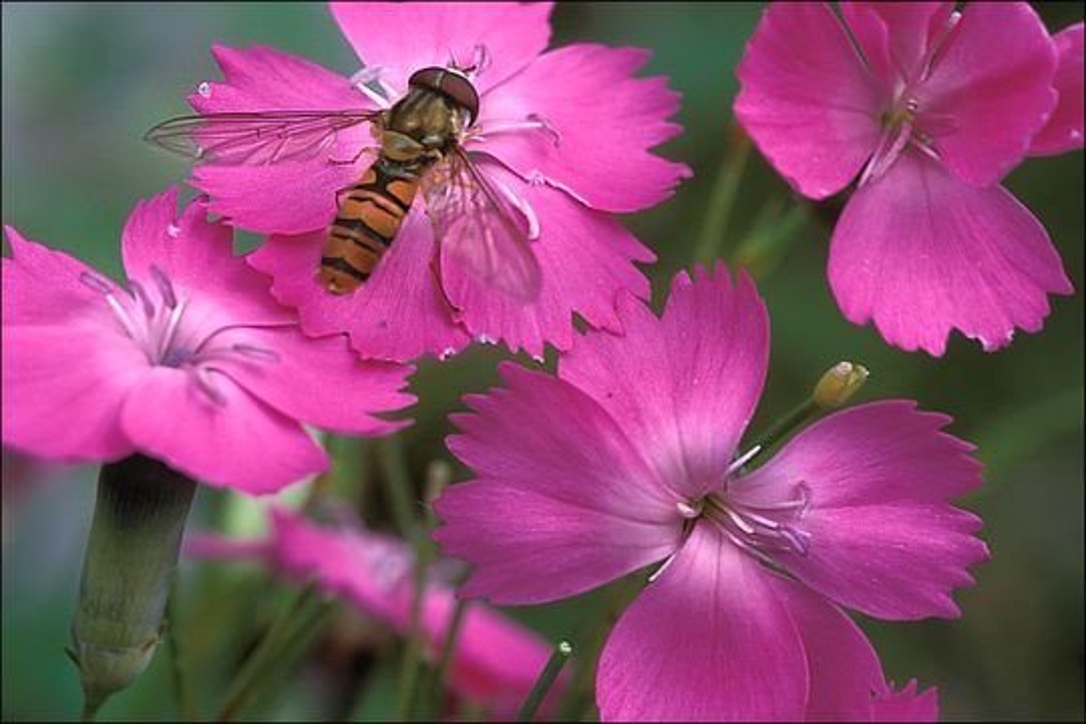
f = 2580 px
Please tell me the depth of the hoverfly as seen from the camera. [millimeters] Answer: 118 mm
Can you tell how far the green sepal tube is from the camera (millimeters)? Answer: 115 mm
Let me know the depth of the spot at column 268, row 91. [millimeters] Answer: 125 mm
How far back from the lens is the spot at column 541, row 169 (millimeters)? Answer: 125 mm
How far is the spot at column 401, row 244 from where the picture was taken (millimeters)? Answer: 120 mm
